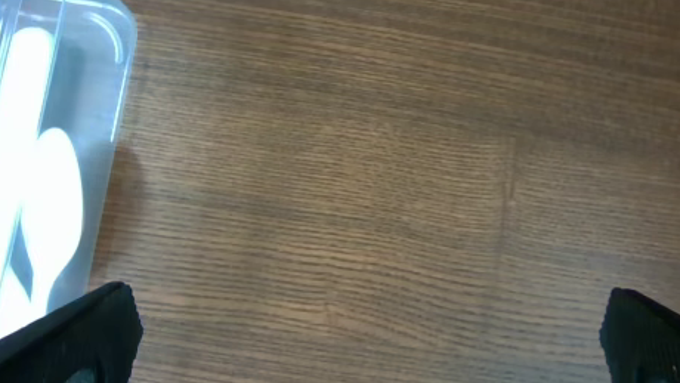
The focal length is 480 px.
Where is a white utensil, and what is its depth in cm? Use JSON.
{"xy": [53, 194], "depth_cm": 19.8}
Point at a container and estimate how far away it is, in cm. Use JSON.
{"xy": [46, 25], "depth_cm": 22.6}
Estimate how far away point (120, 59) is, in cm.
22.8
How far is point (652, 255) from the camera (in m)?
0.23
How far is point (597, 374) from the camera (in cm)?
21.9
